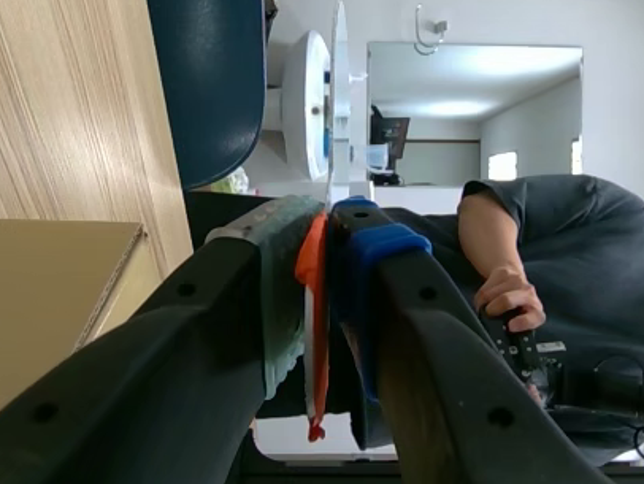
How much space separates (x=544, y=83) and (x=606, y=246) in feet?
6.36

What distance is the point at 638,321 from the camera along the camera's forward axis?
40.80 inches

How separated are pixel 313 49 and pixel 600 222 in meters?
1.44

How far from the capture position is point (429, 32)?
8.237 ft

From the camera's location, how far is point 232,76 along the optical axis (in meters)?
0.57

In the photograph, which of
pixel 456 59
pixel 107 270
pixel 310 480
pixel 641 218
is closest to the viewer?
pixel 107 270

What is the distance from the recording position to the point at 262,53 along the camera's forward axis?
1.931ft

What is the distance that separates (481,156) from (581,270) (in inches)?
85.13

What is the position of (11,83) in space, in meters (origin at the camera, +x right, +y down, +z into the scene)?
(-0.146, -0.075, 0.304)

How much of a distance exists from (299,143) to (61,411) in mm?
2249

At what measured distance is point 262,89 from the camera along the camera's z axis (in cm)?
60.3

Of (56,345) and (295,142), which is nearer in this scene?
(56,345)

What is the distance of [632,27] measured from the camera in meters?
2.44

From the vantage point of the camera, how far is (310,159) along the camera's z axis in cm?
228.5

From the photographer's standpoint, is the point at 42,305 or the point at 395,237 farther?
the point at 42,305

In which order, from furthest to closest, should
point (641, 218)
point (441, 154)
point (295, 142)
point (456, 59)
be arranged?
point (441, 154) > point (456, 59) > point (295, 142) > point (641, 218)

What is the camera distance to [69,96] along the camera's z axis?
14.15 inches

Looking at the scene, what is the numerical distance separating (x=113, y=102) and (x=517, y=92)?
8.969 ft

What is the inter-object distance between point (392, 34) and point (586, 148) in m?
0.95

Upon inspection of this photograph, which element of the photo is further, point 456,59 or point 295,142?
point 456,59

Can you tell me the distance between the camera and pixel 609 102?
2.48 metres

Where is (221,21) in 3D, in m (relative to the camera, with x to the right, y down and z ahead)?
(-0.088, -0.194, 0.545)

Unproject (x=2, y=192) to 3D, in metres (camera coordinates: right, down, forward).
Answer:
(-0.147, -0.023, 0.301)
